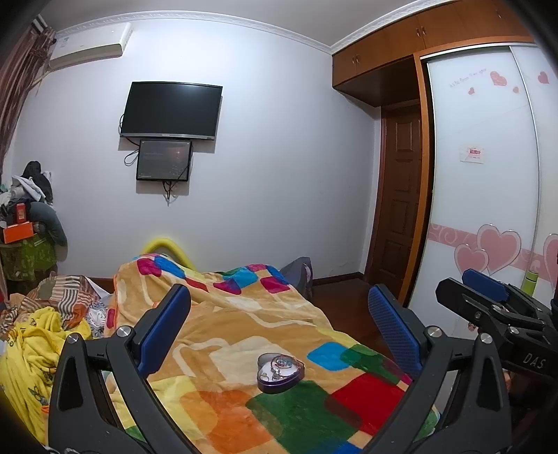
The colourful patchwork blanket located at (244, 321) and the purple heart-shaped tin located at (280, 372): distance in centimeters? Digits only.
20.6
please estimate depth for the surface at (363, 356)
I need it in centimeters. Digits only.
43.1
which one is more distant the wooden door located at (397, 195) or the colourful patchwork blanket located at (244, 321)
wooden door
